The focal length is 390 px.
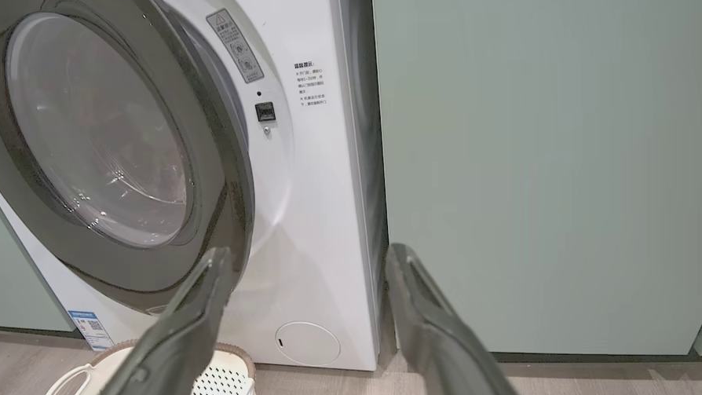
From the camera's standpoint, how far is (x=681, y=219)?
47.5cm

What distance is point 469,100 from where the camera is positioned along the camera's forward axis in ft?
1.386

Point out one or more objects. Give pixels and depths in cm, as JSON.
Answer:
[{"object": "door", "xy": [94, 140], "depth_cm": 50.4}]

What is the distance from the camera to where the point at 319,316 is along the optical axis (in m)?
0.600

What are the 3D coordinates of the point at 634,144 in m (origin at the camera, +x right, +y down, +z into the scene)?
(0.301, -0.056, 0.436)

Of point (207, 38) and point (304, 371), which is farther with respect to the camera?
point (304, 371)

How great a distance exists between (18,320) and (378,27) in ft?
3.037

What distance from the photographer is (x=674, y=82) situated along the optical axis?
0.402 meters

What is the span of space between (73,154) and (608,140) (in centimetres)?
68.9

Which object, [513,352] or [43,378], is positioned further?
[43,378]

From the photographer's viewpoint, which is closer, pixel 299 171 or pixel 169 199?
pixel 299 171

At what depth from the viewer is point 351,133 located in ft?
1.471

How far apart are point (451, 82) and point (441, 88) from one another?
1.1 centimetres

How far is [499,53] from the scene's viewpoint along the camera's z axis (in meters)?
0.398

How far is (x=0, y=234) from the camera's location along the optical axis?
60.1cm

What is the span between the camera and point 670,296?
532 millimetres

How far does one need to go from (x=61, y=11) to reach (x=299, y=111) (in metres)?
0.269

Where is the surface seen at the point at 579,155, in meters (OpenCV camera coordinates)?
(0.248, -0.046, 0.445)
